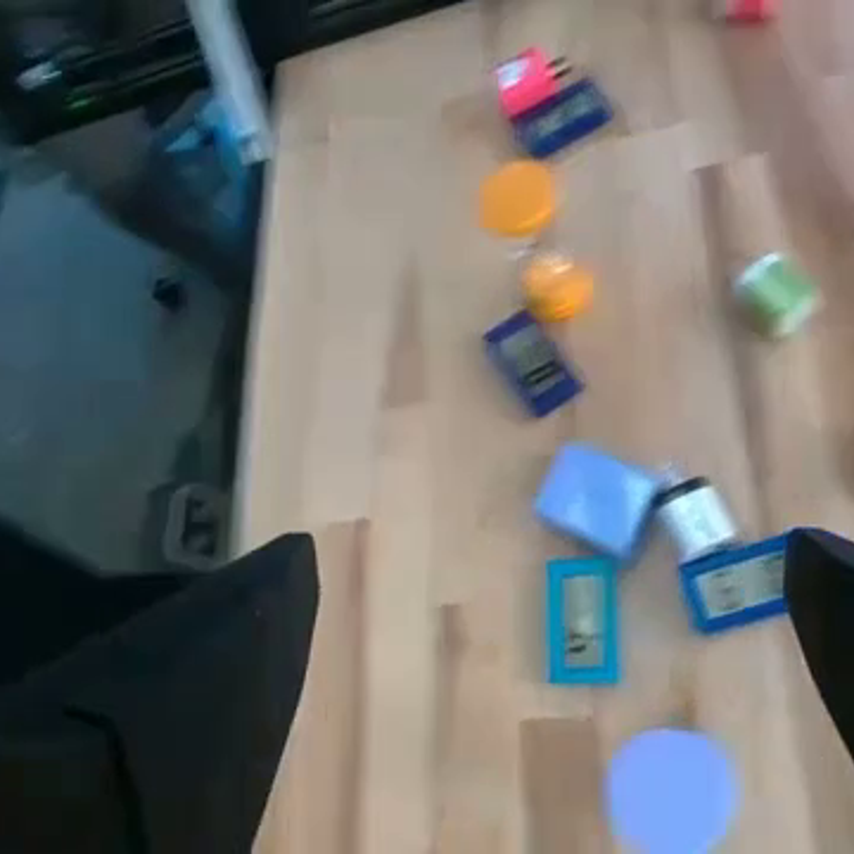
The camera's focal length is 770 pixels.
1. For someone behind the camera facing the same way, is the teal flat rectangle on their left-hand side? Answer in JSON.
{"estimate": "no"}
2. Would a gripper entering from the left border of the photo reach the pale blue block at [596, 499] sooner than one entering from the right border? Answer in JSON.
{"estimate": "no"}
